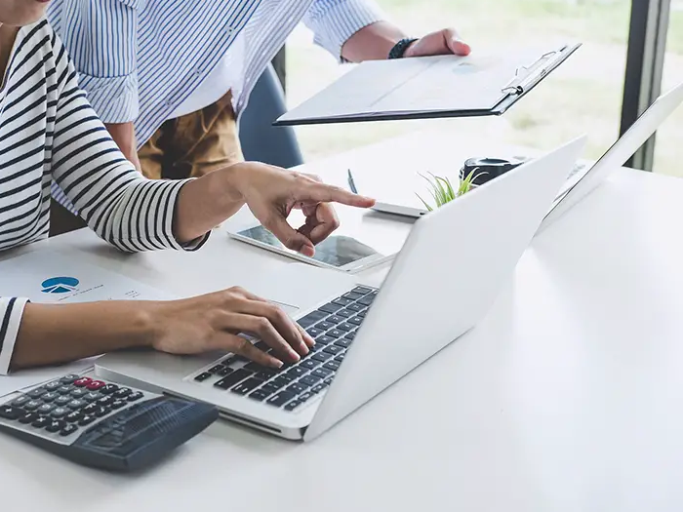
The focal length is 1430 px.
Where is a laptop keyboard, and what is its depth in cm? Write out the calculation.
Location: (307, 369)
Edges: (221, 390), (376, 295)
Size in pixels = sqrt((376 - 221)^2 + (390 - 295)^2) = 182 px
Actual size ≈ 14.2 cm
Depth = focal length * actual size / size in pixels = 1430 * 14.2 / 182 = 111.6 cm
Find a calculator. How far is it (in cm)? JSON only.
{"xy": [100, 421], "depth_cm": 103.9}
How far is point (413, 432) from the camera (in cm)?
106.5
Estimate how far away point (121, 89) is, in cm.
161.5
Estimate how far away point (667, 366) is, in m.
1.166
